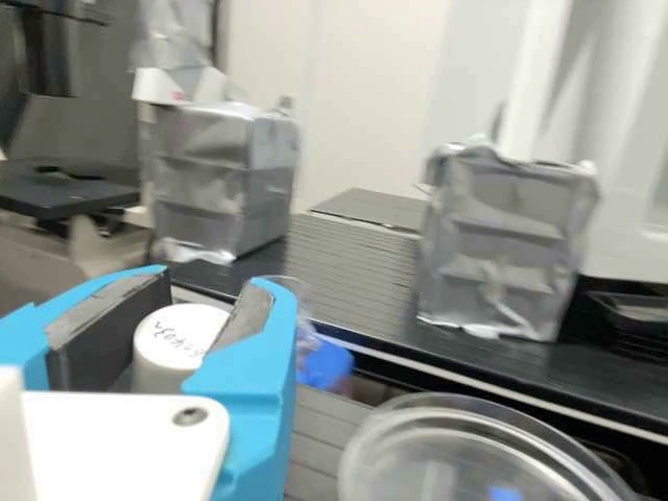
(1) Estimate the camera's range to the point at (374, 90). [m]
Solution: 1.089
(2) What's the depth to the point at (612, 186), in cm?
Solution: 30.0
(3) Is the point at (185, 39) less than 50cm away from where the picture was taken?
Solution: yes
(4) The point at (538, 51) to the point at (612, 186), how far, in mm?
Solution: 102
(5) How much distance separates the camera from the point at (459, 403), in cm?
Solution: 19.5
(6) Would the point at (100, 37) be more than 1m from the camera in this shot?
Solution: no
